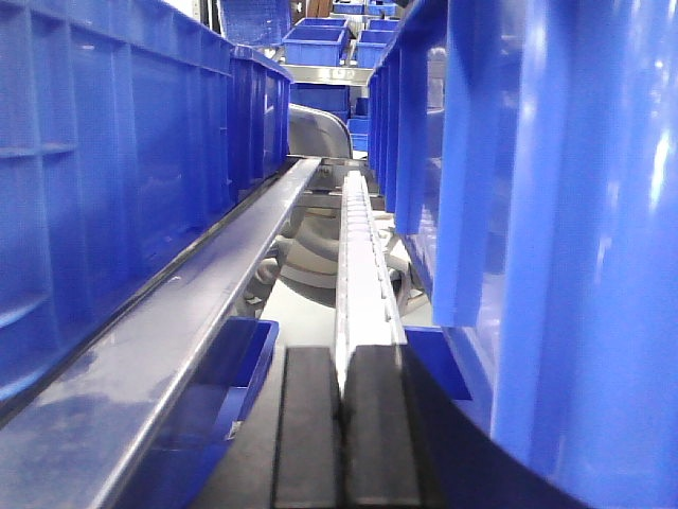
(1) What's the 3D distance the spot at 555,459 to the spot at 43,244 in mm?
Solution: 201
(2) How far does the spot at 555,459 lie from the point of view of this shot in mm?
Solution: 141
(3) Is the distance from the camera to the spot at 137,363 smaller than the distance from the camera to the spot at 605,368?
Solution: nope
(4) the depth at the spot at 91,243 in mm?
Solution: 255
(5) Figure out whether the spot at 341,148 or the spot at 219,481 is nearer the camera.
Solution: spot at 219,481
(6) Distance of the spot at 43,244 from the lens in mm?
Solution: 216
